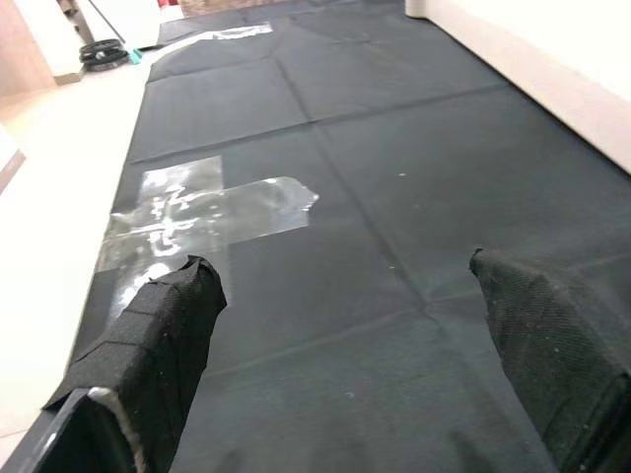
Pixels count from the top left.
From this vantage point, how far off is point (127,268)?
Roughly 23.6 centimetres
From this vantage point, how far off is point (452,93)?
Roughly 36.6 centimetres
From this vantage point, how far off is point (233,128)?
Roughly 36.0 centimetres
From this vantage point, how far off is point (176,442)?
Roughly 7.6 centimetres
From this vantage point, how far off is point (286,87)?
Roughly 42.3 centimetres
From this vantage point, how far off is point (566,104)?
Roughly 29.8 centimetres
